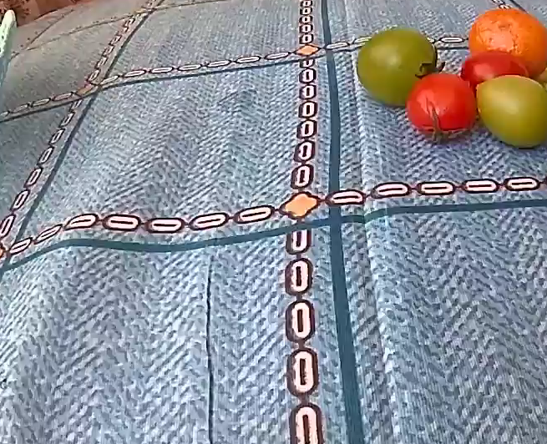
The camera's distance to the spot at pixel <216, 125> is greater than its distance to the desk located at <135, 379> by 3.6 inches.
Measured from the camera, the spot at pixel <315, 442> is 4.4 inches away.
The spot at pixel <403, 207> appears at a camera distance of 6.5 inches.
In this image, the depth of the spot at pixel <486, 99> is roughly 7.0 inches.
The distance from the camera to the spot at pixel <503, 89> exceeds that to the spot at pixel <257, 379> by 1.8 inches.
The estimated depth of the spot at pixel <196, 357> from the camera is 5.4 inches.
